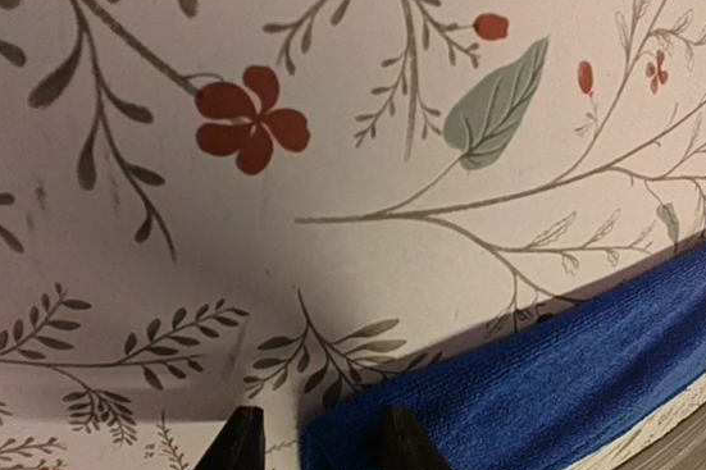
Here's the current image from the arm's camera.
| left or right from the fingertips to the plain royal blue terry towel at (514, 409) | right |
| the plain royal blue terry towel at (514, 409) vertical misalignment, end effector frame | down by 27 mm |
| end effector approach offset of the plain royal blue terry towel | 21 mm |
